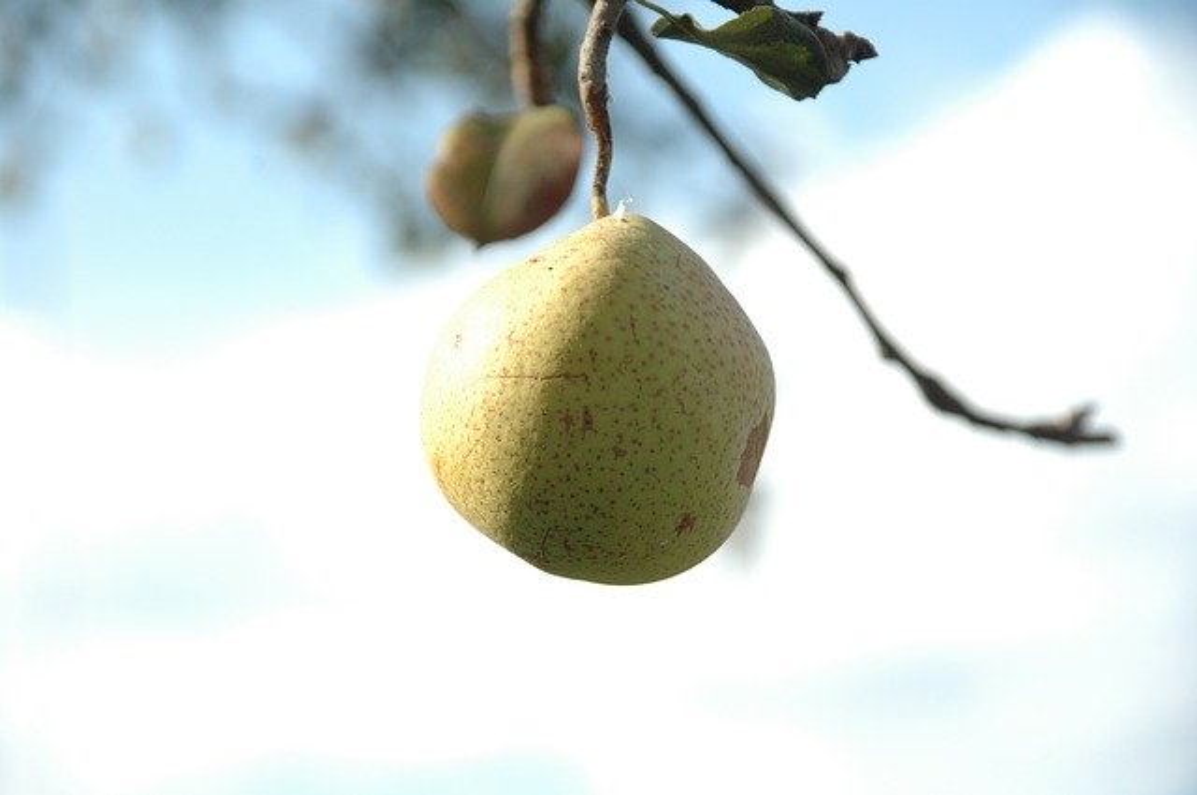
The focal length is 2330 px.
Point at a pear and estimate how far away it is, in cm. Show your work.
Position in the image: (601, 404)
Edges: (560, 573), (646, 221)
Size in the image = sqrt((646 - 560)**2 + (573 - 221)**2) = 362 px
True size ~ 7.2 cm
Depth = focal length * true size / size in the image = 2330 * 7.2 / 362 = 46.3 cm
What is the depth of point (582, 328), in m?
0.455
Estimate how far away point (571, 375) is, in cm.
45.2
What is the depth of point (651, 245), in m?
0.482
